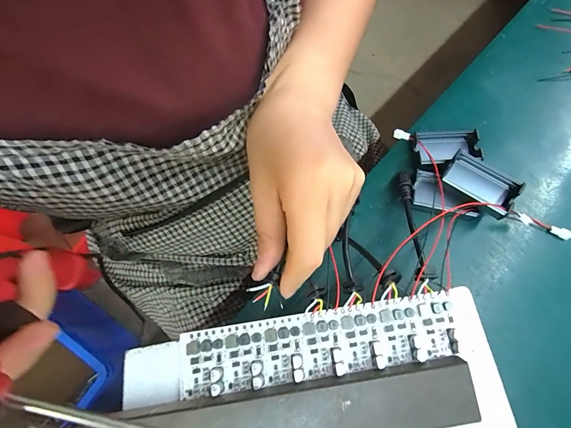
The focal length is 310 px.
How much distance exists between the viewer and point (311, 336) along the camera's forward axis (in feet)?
0.632

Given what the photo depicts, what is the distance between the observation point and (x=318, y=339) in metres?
0.192

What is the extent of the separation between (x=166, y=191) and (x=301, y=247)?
11.1 cm

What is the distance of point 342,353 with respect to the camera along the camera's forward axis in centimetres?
18.8

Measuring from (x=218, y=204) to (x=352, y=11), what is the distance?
209 millimetres

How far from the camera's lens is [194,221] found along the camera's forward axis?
12.68 inches

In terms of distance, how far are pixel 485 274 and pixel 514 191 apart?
0.066 m

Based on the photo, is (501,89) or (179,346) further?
(501,89)

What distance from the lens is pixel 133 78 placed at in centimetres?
16.4

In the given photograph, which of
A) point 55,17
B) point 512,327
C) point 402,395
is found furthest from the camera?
point 512,327

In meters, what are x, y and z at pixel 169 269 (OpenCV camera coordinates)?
(-0.127, 0.061, 0.363)

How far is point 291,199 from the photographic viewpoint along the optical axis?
151mm

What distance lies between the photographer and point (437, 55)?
119.8 cm

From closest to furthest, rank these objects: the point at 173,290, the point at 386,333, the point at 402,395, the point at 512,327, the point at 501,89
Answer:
the point at 402,395
the point at 386,333
the point at 512,327
the point at 501,89
the point at 173,290

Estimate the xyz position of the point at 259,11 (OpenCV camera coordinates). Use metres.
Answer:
(-0.014, -0.116, 0.174)

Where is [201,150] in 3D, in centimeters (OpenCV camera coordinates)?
(-4.7, -3.6, 18.1)

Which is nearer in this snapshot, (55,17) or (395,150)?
(55,17)

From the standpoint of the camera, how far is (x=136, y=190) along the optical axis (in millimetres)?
203

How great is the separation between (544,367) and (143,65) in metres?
0.312

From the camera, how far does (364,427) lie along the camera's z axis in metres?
0.166

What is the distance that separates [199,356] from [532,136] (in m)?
0.309

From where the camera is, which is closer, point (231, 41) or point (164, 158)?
point (231, 41)

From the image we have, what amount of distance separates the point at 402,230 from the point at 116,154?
206mm
